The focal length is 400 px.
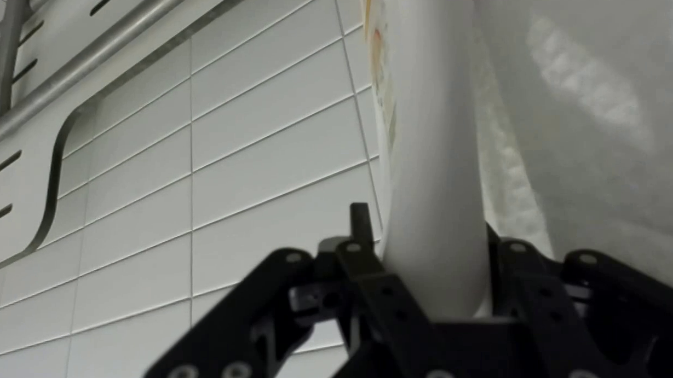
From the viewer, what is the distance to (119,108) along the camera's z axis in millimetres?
627

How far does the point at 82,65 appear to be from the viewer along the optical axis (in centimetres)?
54.9

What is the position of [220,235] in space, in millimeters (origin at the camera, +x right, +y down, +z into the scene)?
(-125, 50, 433)

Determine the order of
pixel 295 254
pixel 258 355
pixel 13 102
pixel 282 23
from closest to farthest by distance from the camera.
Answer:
pixel 258 355, pixel 295 254, pixel 282 23, pixel 13 102

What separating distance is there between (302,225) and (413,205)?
254mm

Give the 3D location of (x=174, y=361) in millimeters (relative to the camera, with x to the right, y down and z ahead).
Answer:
(-33, 35, 81)

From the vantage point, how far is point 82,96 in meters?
0.563

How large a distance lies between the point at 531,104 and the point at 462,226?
18.8 cm

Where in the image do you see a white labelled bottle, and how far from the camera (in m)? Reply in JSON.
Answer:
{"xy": [438, 129], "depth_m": 0.135}

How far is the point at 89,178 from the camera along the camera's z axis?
2.025 ft

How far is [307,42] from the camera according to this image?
1.433ft

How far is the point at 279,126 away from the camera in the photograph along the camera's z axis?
42.7 centimetres

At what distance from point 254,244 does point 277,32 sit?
0.248 m

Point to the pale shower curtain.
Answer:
(619, 184)

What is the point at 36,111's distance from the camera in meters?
0.613

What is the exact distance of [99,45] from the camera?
0.529 metres

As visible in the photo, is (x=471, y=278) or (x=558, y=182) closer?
(x=471, y=278)

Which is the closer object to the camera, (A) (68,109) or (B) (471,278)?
(B) (471,278)

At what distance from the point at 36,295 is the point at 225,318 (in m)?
0.673
